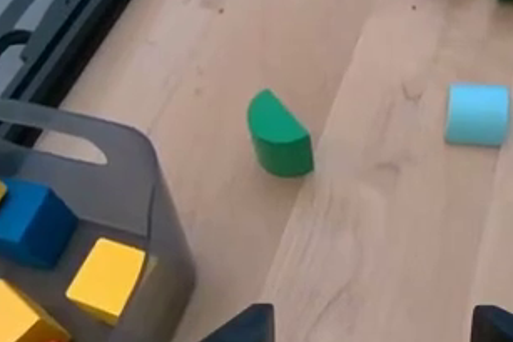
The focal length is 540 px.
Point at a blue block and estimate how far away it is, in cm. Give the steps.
Pixel: (27, 231)
Endpoints: (15, 261), (47, 188)
Apparent size = √((47 - 15)² + (261 - 188)²) = 80 px
Physical size ≈ 3.9 cm
Depth = focal length · physical size / apparent size = 540 · 3.9 / 80 = 26.3 cm
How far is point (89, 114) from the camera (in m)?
0.317
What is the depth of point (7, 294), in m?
0.227
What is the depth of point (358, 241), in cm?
26.6
